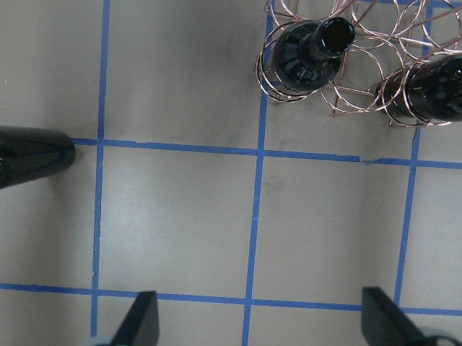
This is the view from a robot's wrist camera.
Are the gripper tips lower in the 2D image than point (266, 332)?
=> no
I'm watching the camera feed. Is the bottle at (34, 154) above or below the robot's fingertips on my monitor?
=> above
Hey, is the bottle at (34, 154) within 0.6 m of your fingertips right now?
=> yes
